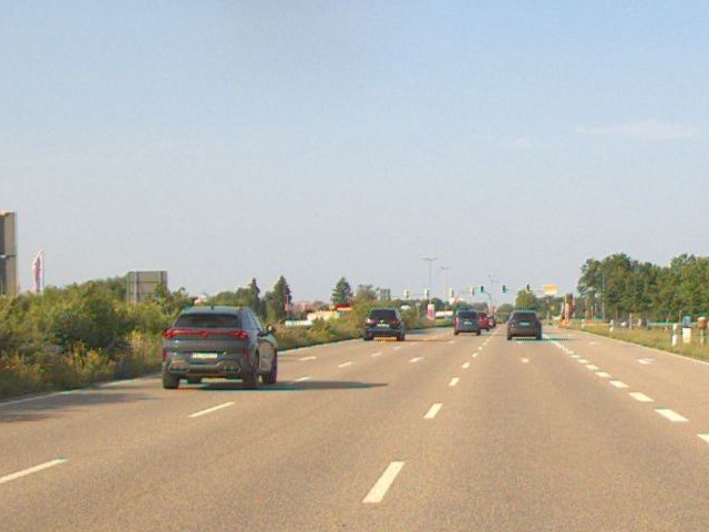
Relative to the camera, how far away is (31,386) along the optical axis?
3426 cm

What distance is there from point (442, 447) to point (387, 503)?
6.34 metres

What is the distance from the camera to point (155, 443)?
21624 millimetres

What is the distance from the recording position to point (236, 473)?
57.7 feet

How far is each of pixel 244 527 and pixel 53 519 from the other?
62.3 inches

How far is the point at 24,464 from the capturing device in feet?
61.4

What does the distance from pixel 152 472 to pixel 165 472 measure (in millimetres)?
124

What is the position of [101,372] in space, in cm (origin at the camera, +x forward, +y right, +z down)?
(4049, -551, 226)

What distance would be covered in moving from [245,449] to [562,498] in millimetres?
6597

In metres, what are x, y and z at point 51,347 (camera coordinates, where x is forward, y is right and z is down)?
(40.16, -6.53, 1.71)

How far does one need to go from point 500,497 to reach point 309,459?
14.1ft

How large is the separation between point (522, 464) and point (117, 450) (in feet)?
15.9

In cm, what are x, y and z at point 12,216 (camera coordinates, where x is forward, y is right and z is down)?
(3718, -677, -93)

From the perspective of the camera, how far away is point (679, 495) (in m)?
15.2

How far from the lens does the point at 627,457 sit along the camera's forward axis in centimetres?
1927

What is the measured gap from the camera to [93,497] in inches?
610

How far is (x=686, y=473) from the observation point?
56.7ft

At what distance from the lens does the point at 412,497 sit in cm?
1525
